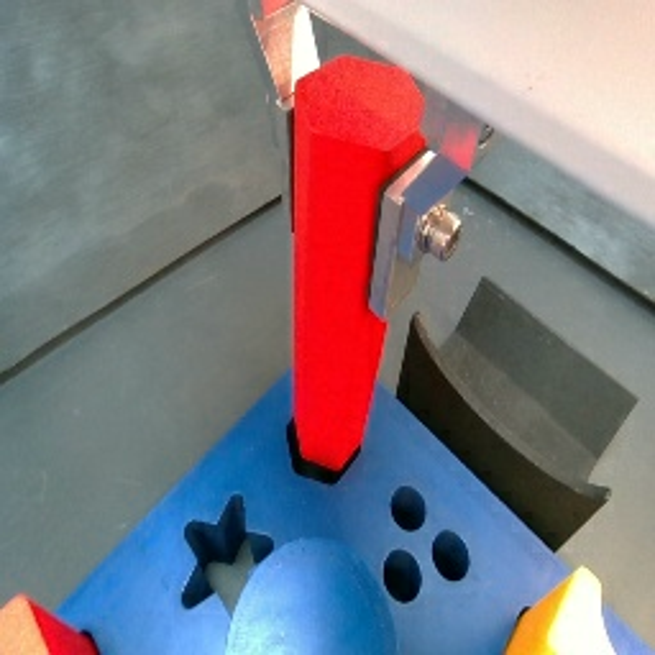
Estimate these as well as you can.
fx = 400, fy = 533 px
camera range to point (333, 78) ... 129 millimetres.
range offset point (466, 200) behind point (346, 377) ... 255 millimetres.
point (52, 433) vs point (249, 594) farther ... Point (52, 433).
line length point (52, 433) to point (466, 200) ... 413 millimetres.
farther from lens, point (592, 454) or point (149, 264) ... Point (149, 264).
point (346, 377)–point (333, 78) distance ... 90 millimetres.
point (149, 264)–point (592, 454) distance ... 366 millimetres.
